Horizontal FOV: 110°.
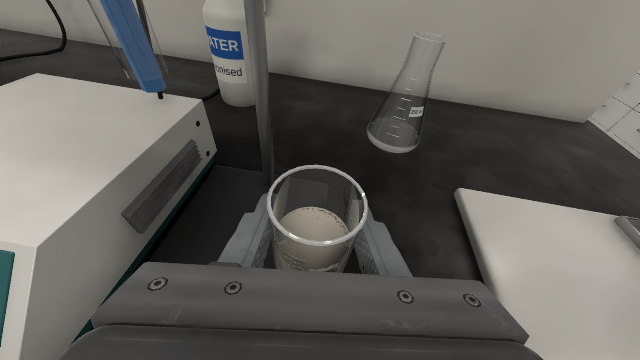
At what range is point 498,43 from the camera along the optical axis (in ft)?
1.272

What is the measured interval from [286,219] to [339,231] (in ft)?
0.121

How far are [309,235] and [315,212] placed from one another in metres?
0.020

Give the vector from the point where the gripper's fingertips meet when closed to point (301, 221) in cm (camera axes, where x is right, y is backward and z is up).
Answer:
(-0.8, 0.7, -0.8)

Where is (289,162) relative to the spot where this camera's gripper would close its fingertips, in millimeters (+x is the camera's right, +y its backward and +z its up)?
(-35, -132, 44)

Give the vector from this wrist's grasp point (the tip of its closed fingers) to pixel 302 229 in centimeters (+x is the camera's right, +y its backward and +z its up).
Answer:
(-0.7, 1.2, -1.2)

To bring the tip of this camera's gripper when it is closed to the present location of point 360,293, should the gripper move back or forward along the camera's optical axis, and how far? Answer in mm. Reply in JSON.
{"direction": "back", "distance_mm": 95}

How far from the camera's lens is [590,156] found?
375mm

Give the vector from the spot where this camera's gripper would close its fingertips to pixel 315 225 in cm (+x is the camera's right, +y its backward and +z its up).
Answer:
(0.1, 0.9, -1.0)

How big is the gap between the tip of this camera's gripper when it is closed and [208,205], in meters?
0.123

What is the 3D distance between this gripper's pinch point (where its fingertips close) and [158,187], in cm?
12.5

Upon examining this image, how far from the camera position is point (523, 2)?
1.140ft

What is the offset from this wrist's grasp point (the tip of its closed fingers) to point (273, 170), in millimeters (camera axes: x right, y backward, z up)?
(-44, -73, 31)

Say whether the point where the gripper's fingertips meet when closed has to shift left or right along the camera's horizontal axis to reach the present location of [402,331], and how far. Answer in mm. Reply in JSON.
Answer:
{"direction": "right", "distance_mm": 25}

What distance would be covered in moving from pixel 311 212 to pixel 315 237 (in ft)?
0.067

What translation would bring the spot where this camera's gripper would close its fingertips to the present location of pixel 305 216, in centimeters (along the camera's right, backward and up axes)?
(-0.6, 0.4, -0.5)

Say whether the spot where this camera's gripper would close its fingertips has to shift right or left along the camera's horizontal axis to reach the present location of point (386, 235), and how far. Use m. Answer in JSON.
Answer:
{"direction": "right", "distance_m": 0.040}

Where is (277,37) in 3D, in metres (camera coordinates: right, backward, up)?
(-0.082, -0.435, 0.274)

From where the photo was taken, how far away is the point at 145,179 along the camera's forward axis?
168mm

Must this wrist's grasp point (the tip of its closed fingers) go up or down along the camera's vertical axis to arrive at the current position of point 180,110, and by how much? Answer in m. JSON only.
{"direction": "up", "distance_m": 0.083}
